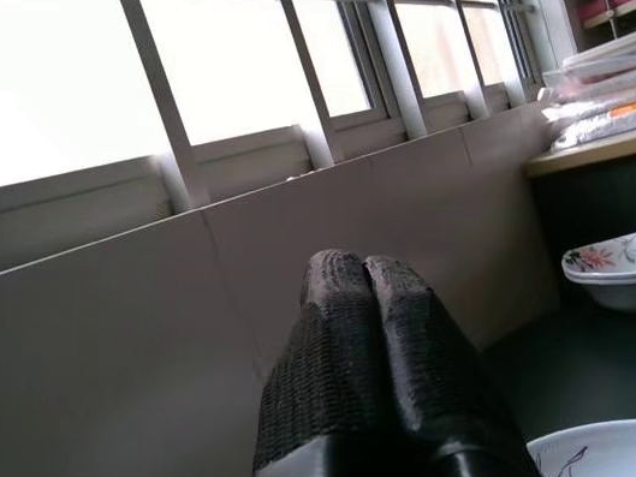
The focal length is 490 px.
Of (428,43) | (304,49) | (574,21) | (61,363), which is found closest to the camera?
(61,363)

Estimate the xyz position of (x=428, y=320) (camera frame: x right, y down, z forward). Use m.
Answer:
(0.015, 0.011, 0.067)

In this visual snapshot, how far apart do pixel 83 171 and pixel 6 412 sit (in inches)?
6.88

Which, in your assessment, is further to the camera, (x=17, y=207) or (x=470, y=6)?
(x=470, y=6)

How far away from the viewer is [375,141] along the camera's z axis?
59.9cm

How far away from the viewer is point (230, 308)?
0.327 metres

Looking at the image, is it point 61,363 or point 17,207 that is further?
point 17,207

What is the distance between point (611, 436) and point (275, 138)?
36.3 cm

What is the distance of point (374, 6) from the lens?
635mm

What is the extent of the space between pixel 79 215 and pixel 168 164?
74 mm

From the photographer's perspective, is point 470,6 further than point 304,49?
Yes

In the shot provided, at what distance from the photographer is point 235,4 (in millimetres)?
480

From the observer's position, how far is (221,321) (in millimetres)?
321

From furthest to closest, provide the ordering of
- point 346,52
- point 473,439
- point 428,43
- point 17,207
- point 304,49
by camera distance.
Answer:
1. point 428,43
2. point 346,52
3. point 304,49
4. point 17,207
5. point 473,439

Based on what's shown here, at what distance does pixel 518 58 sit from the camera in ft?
3.079

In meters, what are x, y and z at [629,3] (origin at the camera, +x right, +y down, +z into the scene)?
(0.598, -0.453, 0.895)

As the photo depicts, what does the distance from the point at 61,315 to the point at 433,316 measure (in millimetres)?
243

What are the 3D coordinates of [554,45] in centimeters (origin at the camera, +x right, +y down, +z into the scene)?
(47.6, -38.9, 94.7)

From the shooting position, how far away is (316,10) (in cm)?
58.8

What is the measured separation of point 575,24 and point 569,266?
25.92 inches

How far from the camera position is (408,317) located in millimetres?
67

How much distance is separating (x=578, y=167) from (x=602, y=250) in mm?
154

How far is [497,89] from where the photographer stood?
2.774ft
